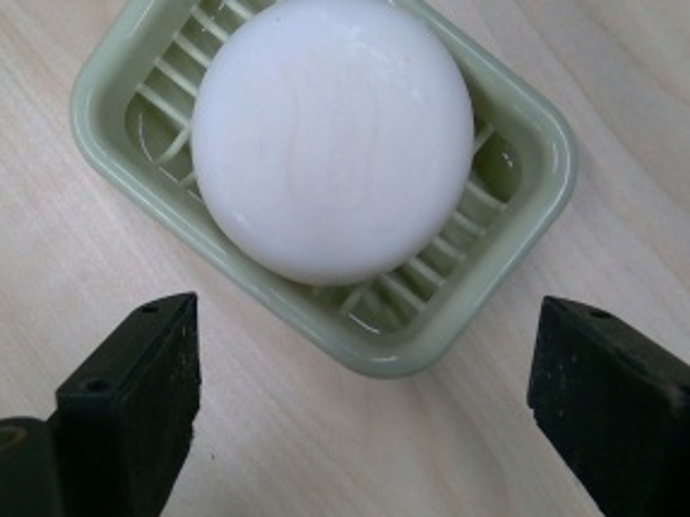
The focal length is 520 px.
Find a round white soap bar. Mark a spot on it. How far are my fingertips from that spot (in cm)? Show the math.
Where the fingertips would meet: at (355, 318), depth ≈ 11.2 cm
Round white soap bar: at (335, 126), depth ≈ 11.3 cm
Forward = object depth - fingertip depth = 11.3 - 11.2 = 0.1 cm
Right of the fingertips ≈ -0.4 cm
Down from the fingertips ≈ -4.2 cm
Distance = sqrt(forward^2 + right^2 + down^2) = sqrt(0.1^2 + (-0.4)^2 + (-4.2)^2) = 4.2 cm
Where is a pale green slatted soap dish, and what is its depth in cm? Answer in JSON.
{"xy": [383, 323], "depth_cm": 15.3}
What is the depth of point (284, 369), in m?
0.171
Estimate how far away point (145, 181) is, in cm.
14.0
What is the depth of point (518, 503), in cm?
16.9
